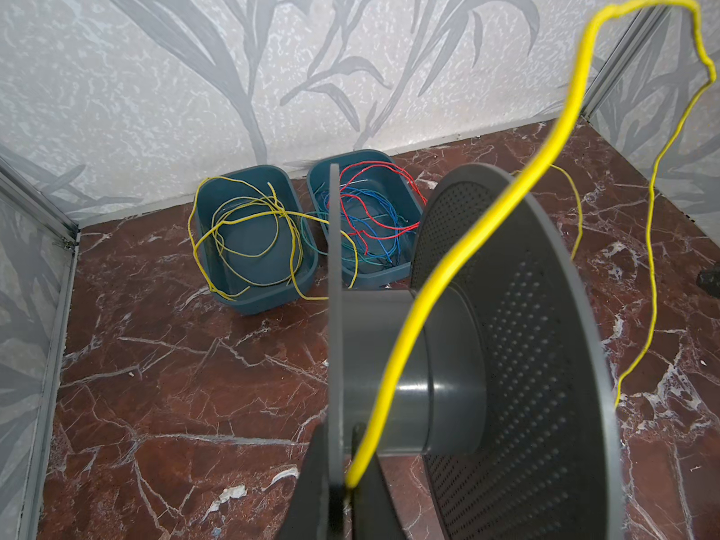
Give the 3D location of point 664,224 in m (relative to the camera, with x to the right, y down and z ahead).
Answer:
(0.576, -0.081, 0.607)

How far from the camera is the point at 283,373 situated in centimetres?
43.4

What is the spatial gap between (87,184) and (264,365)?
0.451 m

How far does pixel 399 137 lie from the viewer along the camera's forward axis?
68.7 cm

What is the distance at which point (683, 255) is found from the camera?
57.4 centimetres

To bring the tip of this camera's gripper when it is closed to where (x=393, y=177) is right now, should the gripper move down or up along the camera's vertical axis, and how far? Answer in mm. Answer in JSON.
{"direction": "up", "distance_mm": 208}

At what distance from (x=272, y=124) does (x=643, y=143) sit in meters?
0.826

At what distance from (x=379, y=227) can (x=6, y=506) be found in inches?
24.95

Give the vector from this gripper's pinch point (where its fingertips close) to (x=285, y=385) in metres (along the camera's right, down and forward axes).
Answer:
(-0.101, 0.103, 0.332)

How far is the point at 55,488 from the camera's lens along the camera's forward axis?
0.351 meters

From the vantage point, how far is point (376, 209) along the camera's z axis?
580 mm

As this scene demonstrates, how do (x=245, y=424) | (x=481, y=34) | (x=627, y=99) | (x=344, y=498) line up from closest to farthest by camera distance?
(x=344, y=498) → (x=245, y=424) → (x=481, y=34) → (x=627, y=99)

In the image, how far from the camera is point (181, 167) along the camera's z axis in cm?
55.7

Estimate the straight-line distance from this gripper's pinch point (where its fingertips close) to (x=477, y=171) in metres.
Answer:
0.110

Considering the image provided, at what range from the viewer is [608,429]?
2.93 inches

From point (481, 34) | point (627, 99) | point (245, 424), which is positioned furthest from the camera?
point (627, 99)

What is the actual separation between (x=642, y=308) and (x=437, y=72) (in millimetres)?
525

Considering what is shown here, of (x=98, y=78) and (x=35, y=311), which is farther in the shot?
(x=35, y=311)

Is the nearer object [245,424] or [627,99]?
[245,424]

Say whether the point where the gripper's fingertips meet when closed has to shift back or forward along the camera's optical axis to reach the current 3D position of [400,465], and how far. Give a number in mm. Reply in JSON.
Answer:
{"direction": "forward", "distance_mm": 295}

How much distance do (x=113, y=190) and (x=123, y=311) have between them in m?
0.233

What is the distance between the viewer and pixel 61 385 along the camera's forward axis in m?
0.405

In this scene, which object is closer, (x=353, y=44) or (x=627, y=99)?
(x=353, y=44)

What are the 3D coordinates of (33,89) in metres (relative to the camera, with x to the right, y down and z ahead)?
(-0.449, -0.231, 0.390)

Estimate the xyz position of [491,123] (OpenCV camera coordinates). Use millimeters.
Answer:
(317, -331, 753)

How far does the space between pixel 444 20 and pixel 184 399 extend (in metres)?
0.698

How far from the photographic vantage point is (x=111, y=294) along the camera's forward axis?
47.5cm
